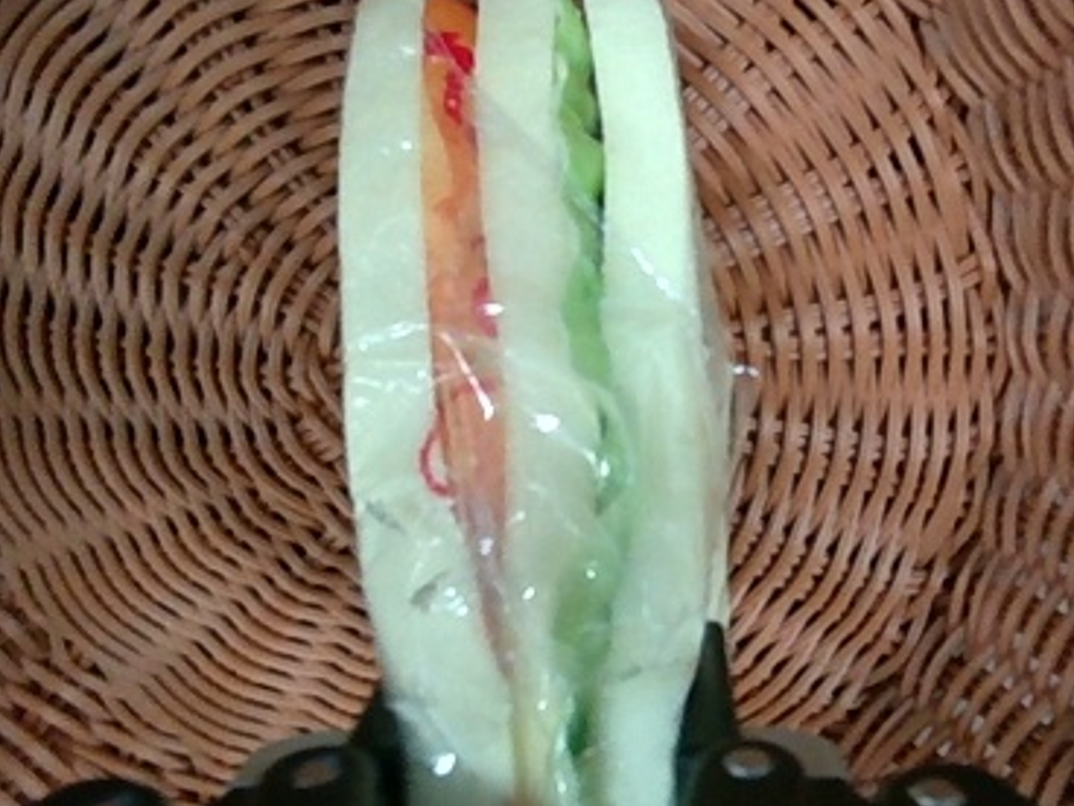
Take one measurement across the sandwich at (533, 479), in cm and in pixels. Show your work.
True size ≈ 4.8 cm
Endpoints: (353, 484), (729, 475)
Size in the image = √((729 - 353)² + (484 - 475)²) = 376 px
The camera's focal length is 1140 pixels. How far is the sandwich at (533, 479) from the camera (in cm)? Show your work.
Distance from the camera = focal length × true size / size in the image = 1140 × 4.8 / 376 = 14.6 cm
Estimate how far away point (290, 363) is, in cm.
22.3
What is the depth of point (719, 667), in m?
0.14
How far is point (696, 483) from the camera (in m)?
0.15
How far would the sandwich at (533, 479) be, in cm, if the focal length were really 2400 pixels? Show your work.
Distance from the camera = focal length × true size / size in the image = 2400 × 4.8 / 376 = 30.6 cm
